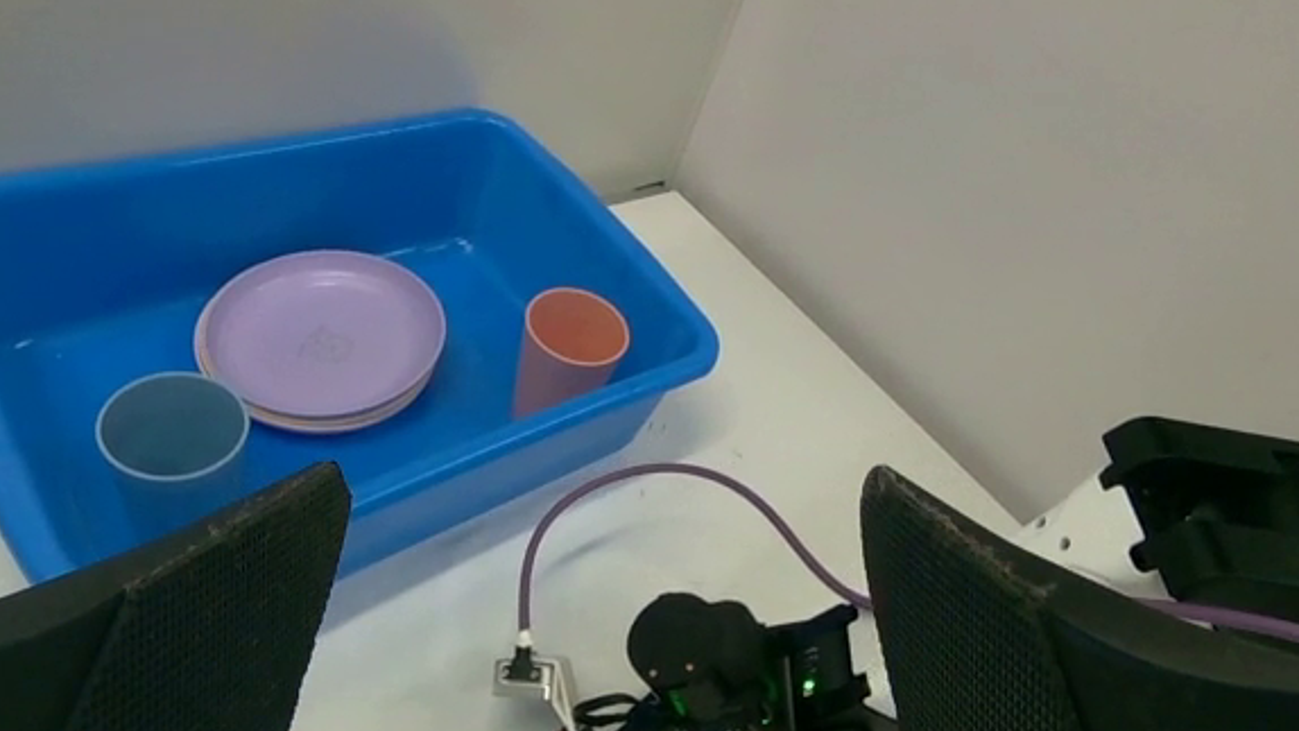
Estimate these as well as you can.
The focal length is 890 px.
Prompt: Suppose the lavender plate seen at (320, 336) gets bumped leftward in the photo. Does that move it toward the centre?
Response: no

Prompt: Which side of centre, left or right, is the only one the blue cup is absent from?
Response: right

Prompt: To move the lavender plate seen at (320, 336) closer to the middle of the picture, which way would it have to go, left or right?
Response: right

